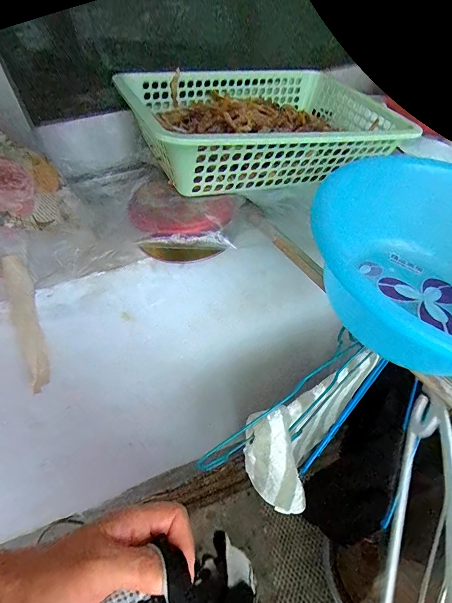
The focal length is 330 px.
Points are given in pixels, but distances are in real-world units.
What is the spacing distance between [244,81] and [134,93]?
0.585ft

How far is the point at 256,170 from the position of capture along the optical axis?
0.38 m

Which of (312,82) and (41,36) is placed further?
(312,82)

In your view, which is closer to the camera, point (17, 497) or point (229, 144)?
point (229, 144)

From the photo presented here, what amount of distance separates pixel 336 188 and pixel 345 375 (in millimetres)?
300

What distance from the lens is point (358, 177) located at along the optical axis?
1.100 ft

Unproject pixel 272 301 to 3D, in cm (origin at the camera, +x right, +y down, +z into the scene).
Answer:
(8.6, 0.0, 61.0)

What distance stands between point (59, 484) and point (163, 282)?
44.2cm

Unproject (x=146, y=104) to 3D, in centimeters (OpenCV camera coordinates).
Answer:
(-11.5, -28.7, 48.1)

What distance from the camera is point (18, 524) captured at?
57.7 cm

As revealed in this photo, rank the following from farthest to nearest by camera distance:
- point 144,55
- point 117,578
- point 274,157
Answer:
point 144,55 → point 274,157 → point 117,578

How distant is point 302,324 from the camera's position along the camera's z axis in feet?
2.17

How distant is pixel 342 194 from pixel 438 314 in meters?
0.16

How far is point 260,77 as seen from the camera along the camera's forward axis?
52.1 centimetres

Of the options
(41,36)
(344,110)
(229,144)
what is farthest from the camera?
(344,110)

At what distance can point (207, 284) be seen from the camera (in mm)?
512

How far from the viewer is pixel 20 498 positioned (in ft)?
1.89

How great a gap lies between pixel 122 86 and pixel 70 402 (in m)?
0.48

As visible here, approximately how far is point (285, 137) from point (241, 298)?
0.28m

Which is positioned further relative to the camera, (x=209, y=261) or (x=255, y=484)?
(x=255, y=484)

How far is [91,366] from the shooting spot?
522mm

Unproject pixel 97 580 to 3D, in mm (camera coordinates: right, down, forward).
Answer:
(-83, 179, 213)

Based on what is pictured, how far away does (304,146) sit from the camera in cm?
37.3
